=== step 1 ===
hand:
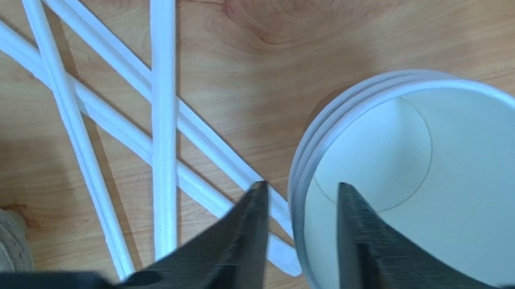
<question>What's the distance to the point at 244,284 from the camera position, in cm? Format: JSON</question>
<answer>{"answer_cm": 8.5}</answer>
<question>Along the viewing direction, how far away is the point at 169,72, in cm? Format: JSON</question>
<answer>{"answer_cm": 23.2}</answer>
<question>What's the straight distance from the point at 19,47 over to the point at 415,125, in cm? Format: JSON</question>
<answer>{"answer_cm": 19.9}</answer>
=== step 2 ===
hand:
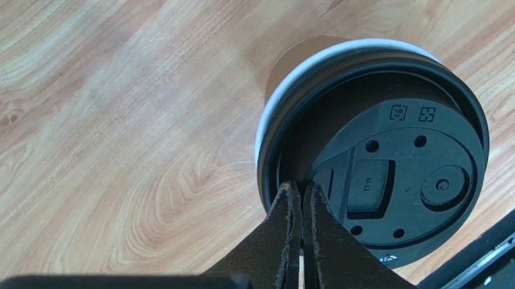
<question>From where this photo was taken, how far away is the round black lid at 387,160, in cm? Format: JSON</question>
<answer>{"answer_cm": 15.3}</answer>
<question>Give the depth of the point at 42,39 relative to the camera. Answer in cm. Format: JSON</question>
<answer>{"answer_cm": 23.9}</answer>
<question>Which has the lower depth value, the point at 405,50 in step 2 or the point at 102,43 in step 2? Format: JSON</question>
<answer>{"answer": "point at 405,50 in step 2"}</answer>
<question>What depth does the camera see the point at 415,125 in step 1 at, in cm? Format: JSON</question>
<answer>{"answer_cm": 21.2}</answer>
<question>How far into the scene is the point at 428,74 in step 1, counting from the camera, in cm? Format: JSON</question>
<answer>{"answer_cm": 13.4}</answer>
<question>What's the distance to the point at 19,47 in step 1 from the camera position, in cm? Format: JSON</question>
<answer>{"answer_cm": 23.3}</answer>
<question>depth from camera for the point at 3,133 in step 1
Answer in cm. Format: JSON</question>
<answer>{"answer_cm": 24.8}</answer>
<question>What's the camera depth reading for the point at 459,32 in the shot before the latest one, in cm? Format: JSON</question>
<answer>{"answer_cm": 23.4}</answer>
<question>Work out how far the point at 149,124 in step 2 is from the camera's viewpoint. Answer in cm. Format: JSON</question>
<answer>{"answer_cm": 26.1}</answer>
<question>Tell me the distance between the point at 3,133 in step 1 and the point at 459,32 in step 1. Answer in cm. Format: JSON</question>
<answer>{"answer_cm": 24.9}</answer>
